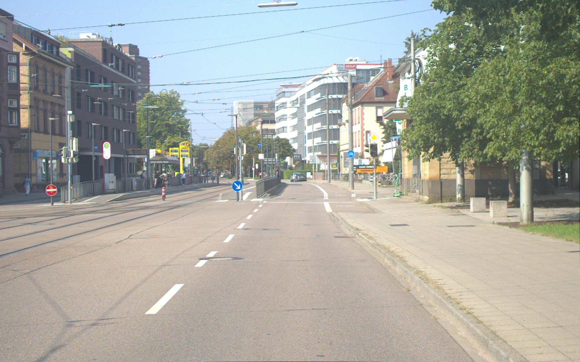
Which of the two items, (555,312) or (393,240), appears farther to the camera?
(393,240)

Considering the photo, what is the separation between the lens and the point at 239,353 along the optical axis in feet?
28.3

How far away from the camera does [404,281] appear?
14.7 meters

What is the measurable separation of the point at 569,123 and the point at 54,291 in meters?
15.9

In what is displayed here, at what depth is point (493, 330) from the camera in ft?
30.3

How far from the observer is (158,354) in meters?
8.55

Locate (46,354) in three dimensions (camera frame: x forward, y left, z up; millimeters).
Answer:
(8715, 2038, -1481)

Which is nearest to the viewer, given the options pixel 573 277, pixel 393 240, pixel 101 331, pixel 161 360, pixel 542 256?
pixel 161 360

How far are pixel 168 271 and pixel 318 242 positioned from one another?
24.7ft

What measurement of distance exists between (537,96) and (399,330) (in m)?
17.6

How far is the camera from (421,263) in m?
16.0

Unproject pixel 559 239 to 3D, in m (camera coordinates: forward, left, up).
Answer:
(19.87, -5.22, -1.19)

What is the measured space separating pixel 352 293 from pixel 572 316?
368 cm

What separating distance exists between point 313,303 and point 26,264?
7.67 meters

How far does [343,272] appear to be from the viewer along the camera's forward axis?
15.8m

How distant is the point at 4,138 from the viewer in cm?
7324

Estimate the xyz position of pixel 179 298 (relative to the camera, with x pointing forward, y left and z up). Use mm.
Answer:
(12299, 1288, -1434)

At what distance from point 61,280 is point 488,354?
7923 mm

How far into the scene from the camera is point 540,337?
876 centimetres

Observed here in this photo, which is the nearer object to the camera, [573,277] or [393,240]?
[573,277]

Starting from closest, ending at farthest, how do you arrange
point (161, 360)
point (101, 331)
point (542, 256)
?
point (161, 360) → point (101, 331) → point (542, 256)

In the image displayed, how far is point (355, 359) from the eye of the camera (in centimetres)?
856

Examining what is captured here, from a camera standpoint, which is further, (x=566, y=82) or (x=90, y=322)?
(x=566, y=82)
